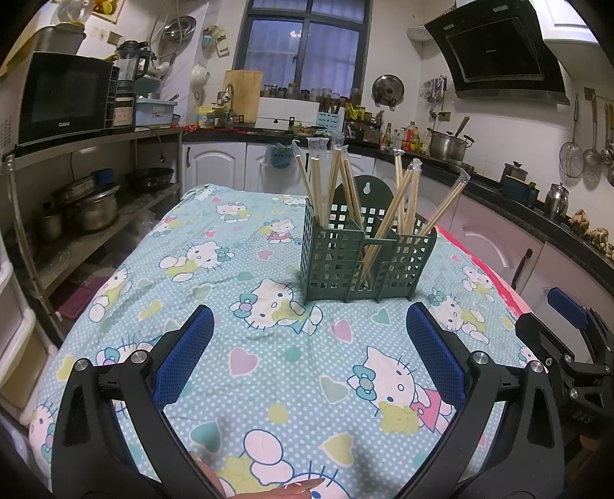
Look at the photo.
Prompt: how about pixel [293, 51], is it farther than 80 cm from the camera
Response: yes

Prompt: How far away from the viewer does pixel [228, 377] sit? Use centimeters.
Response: approximately 18.8 cm

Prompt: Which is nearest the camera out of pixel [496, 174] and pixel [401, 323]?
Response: pixel [401, 323]

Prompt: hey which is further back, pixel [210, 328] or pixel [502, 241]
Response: pixel [502, 241]

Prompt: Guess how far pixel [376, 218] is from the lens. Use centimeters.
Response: approximately 34.3 cm

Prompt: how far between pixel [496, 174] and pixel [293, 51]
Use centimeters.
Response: approximately 186.9 cm

